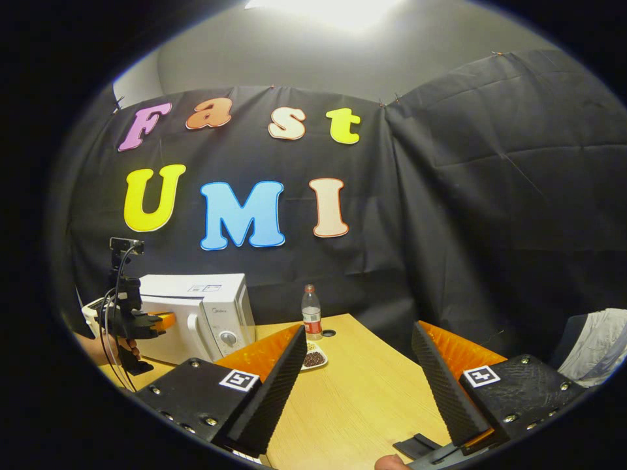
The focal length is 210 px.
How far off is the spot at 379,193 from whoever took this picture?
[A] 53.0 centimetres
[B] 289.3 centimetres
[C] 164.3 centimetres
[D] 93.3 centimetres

D

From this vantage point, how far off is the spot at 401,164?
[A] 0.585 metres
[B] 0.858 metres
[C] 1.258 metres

B

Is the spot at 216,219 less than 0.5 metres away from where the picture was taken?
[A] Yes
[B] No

B

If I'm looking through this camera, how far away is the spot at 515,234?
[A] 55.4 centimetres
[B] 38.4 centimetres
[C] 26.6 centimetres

B

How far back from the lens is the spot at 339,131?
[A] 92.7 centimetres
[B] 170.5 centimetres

A

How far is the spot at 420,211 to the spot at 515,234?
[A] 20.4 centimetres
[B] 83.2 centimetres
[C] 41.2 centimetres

C

